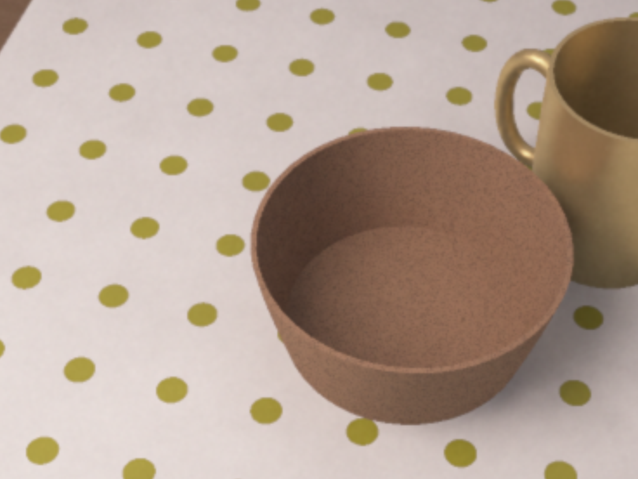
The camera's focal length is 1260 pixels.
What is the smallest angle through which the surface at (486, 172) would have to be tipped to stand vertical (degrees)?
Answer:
11 degrees
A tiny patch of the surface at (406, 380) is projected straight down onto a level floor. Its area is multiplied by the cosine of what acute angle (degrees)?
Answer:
81 degrees
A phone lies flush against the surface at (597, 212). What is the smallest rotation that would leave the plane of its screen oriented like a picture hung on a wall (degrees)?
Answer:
1 degree
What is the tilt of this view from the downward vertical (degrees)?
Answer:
41 degrees
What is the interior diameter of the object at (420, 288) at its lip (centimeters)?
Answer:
14cm
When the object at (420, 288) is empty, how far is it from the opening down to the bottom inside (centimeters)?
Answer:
6cm
